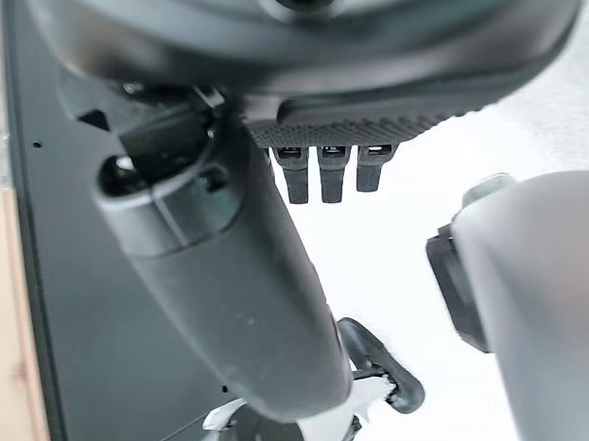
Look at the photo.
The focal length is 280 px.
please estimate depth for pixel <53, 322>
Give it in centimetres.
36.3 centimetres

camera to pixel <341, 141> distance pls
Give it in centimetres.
8.7 centimetres

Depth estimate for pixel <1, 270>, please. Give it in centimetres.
34.9 centimetres

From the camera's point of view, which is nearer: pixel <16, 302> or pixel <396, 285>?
Pixel <16, 302>

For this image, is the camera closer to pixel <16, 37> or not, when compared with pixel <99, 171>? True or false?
False

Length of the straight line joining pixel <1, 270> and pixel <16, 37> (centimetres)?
49.9 centimetres

